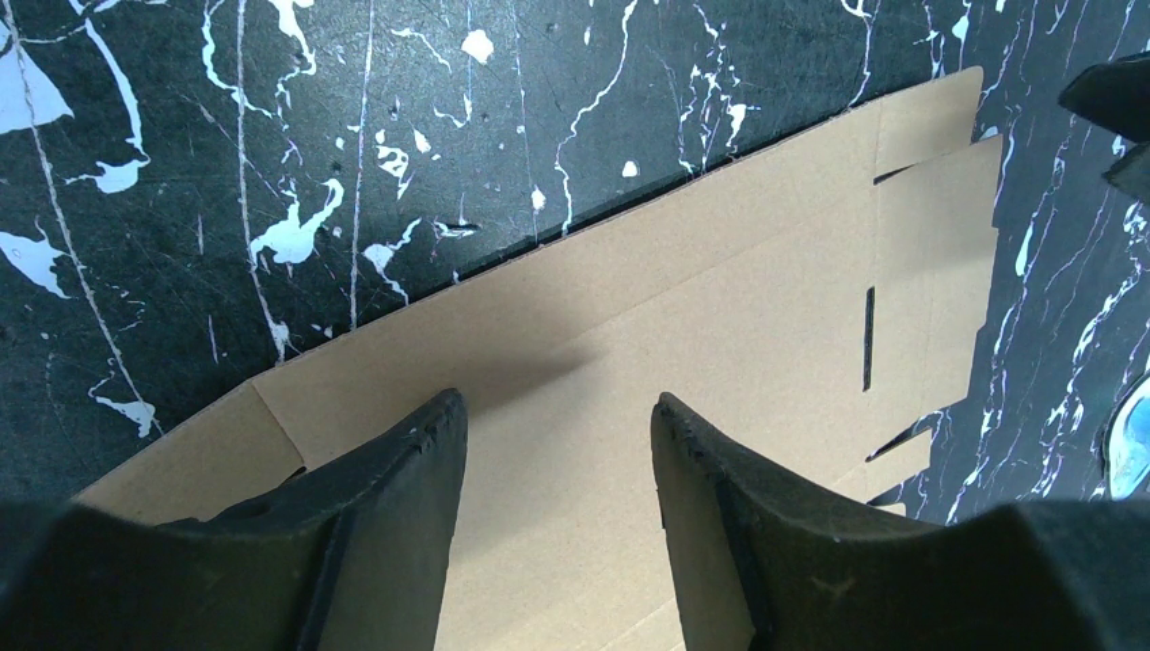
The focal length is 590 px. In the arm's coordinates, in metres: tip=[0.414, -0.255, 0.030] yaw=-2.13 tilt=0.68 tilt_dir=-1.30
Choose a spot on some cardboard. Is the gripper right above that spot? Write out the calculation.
Cardboard: at (696, 301)
Where the gripper would land: (532, 380)
Gap right in the picture ≈ 0.055 m
Gap up in the picture ≈ 0.014 m
Picture right, in the arm's axes = (cos(yaw), sin(yaw)) = (cos(-2.13), sin(-2.13)) = (-0.531, -0.848)
Picture up, in the arm's axes = (-sin(yaw), cos(yaw)) = (0.848, -0.531)
Move = gap right * picture right + gap up * picture up = 0.055 * (-0.531, -0.848) + 0.014 * (0.848, -0.531) = (-0.017, -0.054) m
Goal = tip + move = (0.414, -0.255) + (-0.017, -0.054) = (0.397, -0.309) m
Length of the move = sqrt((-0.017)^2 + (-0.054)^2) = 0.057 m
Lined up (within 0.02 m)? 0.057 >= 0.02, so no
